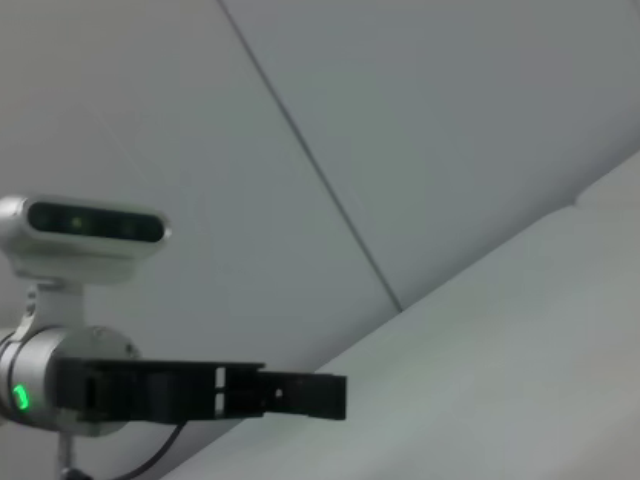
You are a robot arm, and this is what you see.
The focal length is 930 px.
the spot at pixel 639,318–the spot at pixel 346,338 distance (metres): 0.350
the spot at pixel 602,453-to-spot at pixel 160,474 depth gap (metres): 0.357
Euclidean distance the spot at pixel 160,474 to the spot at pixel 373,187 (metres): 0.351
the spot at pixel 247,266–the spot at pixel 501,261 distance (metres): 0.246
